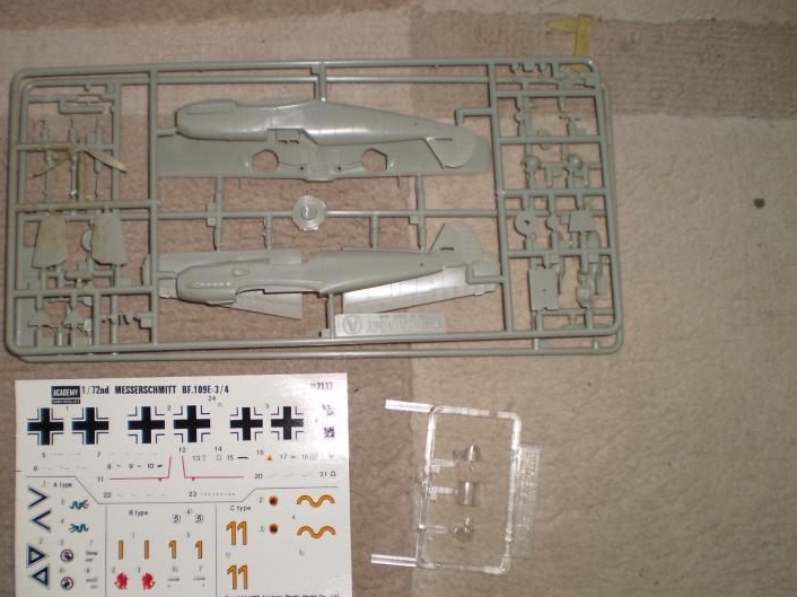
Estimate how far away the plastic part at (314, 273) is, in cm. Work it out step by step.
Edge pixels: (161, 296), (493, 259)
Actual size ≈ 12.9 cm
Size in the image = √((493 − 161)² + (296 − 259)²) = 334 px
Focal length ≈ 940 px
Distance from the camera = focal length × actual size ÷ size in the image = 940 × 12.9 ÷ 334 = 36.3 cm
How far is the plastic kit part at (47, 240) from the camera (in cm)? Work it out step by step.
Edge pixels: (56, 212), (48, 268)
Actual size ≈ 2.2 cm
Size in the image = √((56 − 48)² + (268 − 212)²) = 57 px
Distance from the camera = focal length × actual size ÷ size in the image = 940 × 2.2 ÷ 57 = 36.3 cm
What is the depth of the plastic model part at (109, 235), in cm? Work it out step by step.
Edge pixels: (103, 212), (111, 265)
Actual size ≈ 2.1 cm
Size in the image = √((111 − 103)² + (265 − 212)²) = 54 px
Distance from the camera = focal length × actual size ÷ size in the image = 940 × 2.1 ÷ 54 = 36.6 cm
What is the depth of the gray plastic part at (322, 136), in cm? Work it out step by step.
Edge pixels: (158, 140), (486, 140)
Actual size ≈ 12.9 cm
Size in the image = 486 − 158 = 328 px
Distance from the camera = focal length × actual size ÷ size in the image = 940 × 12.9 ÷ 328 = 37.0 cm
